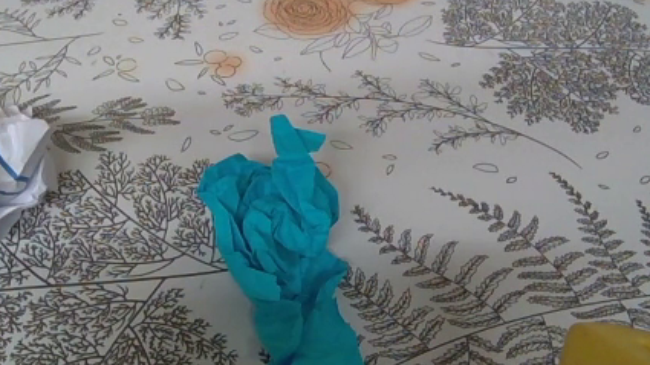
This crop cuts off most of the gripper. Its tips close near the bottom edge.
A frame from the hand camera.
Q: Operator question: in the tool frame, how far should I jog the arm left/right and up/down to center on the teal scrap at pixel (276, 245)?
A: Right: 0.005 m, down: 0.029 m
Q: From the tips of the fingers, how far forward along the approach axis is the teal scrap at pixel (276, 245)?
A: About 0.069 m
